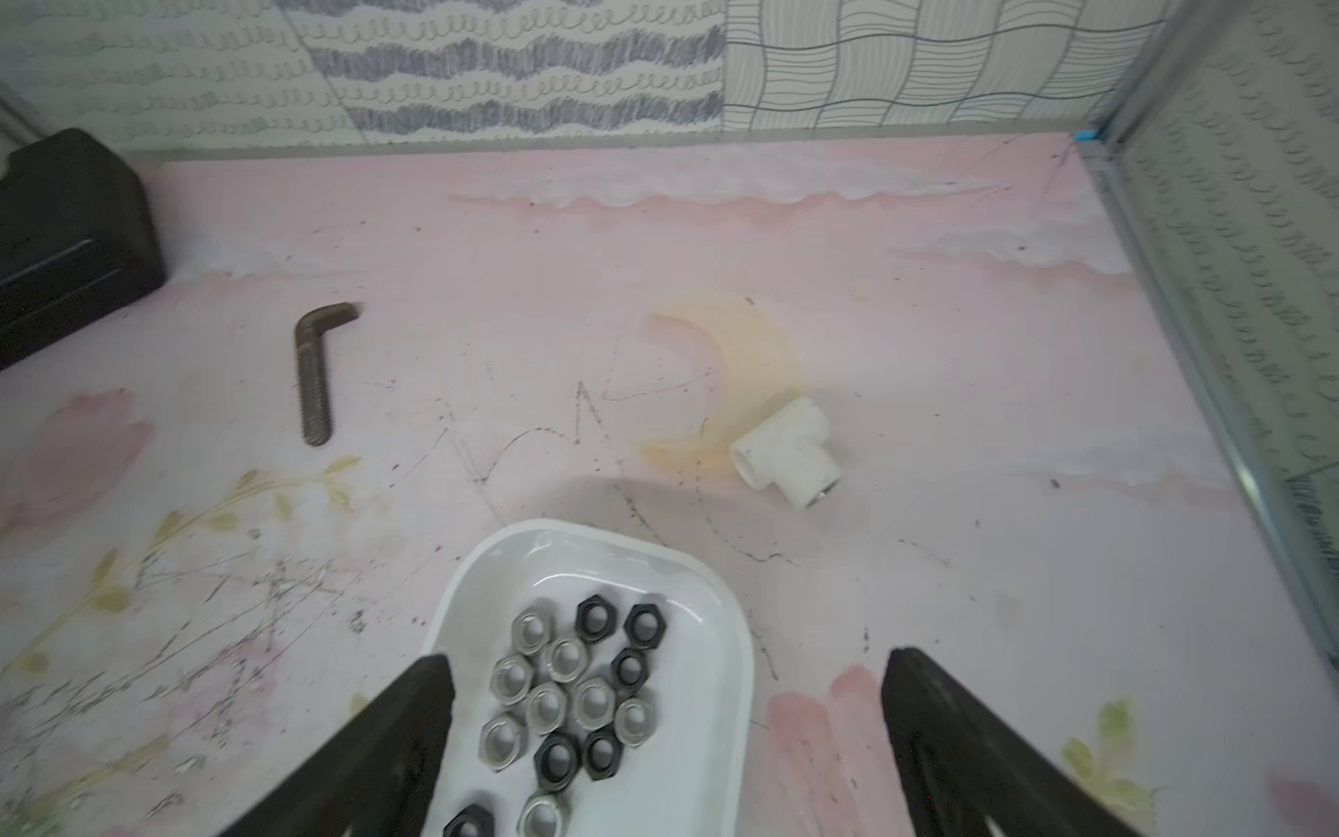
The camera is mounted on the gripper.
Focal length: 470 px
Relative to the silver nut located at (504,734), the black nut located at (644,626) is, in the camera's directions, 3.2 in right, 2.0 in up and 0.7 in forward.
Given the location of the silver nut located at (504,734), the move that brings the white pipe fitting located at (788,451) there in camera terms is 7.3 in left, 6.0 in down and 2.4 in back.
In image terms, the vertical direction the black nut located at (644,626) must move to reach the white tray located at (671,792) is down.
